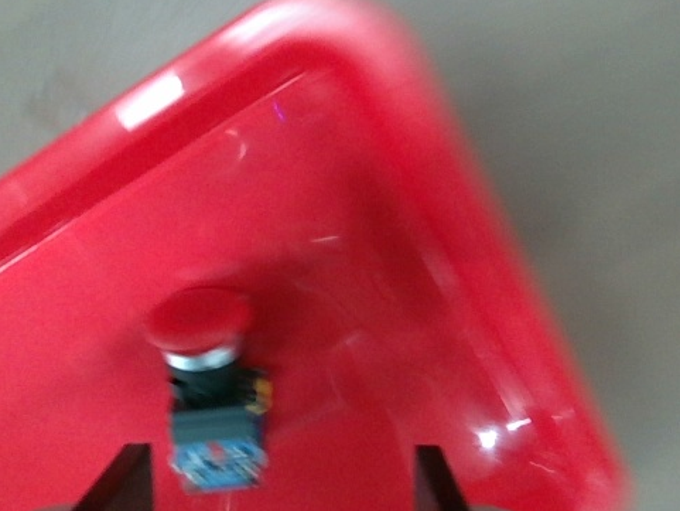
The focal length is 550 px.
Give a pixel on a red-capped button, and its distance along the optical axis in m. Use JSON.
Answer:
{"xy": [209, 387], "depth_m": 0.206}

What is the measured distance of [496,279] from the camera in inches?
8.32

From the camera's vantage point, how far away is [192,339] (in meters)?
0.199

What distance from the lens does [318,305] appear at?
0.230 m

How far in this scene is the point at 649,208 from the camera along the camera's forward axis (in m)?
0.231

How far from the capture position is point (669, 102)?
0.713ft

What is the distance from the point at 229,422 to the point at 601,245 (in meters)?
0.170

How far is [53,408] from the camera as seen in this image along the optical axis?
235 millimetres

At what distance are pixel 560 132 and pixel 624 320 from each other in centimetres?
9.2

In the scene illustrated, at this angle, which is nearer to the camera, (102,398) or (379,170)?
(379,170)

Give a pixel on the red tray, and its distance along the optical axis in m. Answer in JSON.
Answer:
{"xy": [426, 268], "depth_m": 0.229}

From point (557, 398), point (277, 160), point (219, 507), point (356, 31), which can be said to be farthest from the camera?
point (219, 507)

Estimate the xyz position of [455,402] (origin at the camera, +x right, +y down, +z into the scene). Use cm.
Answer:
(5.3, 6.7, 25.2)

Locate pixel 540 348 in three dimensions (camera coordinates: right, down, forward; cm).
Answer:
(8.0, 3.7, 22.2)

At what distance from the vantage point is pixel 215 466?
0.713ft

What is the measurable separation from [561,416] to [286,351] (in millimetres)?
120

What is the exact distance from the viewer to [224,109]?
0.191 meters

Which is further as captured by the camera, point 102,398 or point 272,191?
point 102,398

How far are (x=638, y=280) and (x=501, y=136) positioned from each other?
92 millimetres
